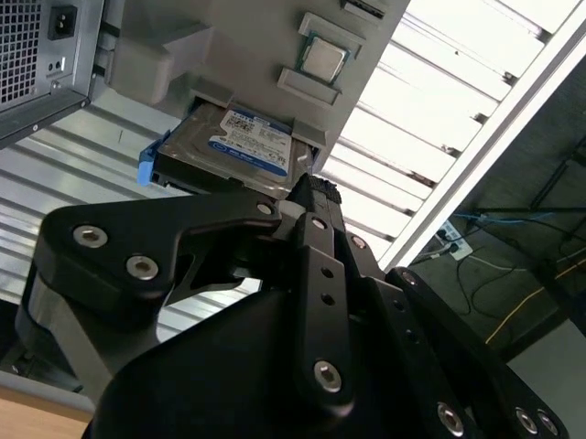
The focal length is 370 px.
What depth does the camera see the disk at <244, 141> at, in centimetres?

Depth: 27.4 centimetres.

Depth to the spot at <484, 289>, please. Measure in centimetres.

154.6 centimetres or so.

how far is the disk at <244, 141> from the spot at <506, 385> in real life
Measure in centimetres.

roughly 22.9 centimetres

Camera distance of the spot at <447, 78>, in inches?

It's roughly 13.1 inches from the lens.

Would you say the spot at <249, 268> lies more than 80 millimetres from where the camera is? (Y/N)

Y.

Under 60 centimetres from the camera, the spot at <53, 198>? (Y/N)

Y.

